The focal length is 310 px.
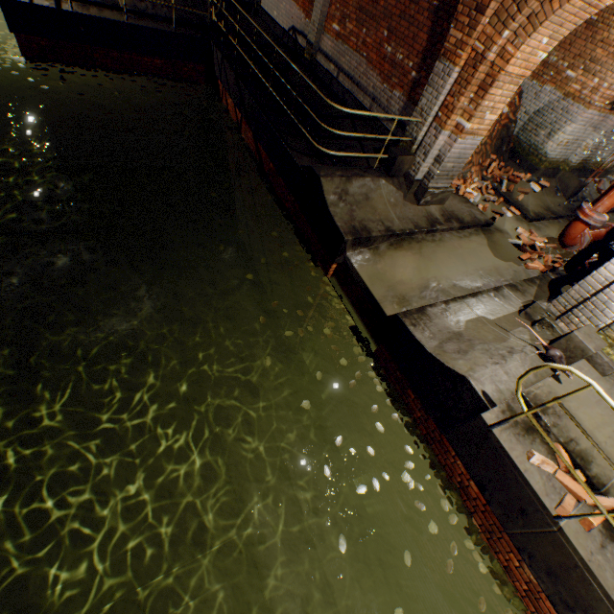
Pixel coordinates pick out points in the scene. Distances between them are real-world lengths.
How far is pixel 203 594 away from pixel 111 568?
5.95ft

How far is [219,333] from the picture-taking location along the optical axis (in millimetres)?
9164

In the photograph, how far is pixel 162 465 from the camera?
712 cm

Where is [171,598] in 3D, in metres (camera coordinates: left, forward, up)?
(2.55, 5.77, -5.47)

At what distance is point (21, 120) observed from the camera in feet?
40.8

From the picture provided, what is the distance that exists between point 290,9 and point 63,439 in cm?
1345

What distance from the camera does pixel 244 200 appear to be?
9.83 metres

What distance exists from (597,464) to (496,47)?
6077mm

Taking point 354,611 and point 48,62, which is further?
point 48,62

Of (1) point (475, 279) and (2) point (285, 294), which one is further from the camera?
(2) point (285, 294)

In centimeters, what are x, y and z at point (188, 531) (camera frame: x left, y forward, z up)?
(248, 642, -471)

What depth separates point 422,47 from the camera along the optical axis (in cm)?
596

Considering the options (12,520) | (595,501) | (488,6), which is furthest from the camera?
(12,520)

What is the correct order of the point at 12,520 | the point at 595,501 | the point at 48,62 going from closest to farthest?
the point at 595,501 → the point at 12,520 → the point at 48,62

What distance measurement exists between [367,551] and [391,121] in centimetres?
936

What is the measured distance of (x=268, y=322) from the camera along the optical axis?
9227mm

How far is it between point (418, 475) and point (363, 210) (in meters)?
4.79

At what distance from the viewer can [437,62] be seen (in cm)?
553

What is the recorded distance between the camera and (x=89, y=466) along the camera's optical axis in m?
6.75

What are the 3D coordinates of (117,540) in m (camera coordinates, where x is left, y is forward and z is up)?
(3.79, 6.14, -4.67)

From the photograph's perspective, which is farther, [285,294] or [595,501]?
[285,294]

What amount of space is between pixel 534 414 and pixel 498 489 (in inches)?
42.4

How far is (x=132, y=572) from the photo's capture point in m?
5.84
